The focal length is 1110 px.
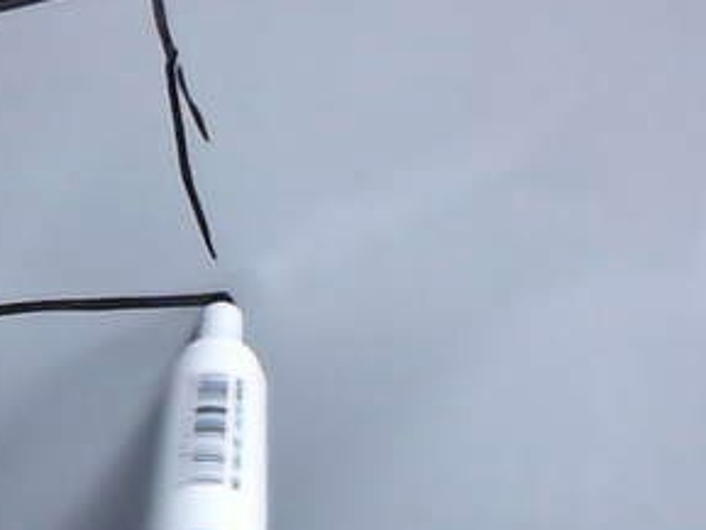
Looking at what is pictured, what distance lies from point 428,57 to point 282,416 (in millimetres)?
64

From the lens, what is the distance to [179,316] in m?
0.182

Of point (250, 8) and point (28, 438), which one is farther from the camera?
point (28, 438)

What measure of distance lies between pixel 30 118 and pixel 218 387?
5.9cm

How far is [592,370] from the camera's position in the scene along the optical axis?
16.6 cm

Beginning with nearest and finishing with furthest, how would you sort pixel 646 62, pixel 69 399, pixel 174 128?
pixel 646 62 < pixel 174 128 < pixel 69 399

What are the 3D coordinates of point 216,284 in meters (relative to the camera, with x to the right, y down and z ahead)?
(-0.022, 0.003, 0.178)

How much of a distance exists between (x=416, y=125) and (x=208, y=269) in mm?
42

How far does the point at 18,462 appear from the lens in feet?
0.676

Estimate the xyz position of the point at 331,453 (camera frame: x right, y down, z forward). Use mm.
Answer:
(-4, 32, 184)

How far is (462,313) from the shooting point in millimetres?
168

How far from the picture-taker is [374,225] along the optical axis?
0.546ft

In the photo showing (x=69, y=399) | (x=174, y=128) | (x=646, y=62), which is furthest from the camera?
(x=69, y=399)

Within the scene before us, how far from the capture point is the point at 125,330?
187mm

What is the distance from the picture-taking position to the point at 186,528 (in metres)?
0.122

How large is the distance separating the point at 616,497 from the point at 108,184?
0.094 m

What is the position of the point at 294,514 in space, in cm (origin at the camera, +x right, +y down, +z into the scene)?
(-1.0, 4.4, 19.2)

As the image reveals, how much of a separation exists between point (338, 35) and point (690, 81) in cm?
4.7

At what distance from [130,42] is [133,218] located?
2.8 centimetres

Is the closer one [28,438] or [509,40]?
[509,40]

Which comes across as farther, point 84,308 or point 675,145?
point 84,308

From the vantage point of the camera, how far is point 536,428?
17.2 centimetres

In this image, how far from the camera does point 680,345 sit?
6.33 inches
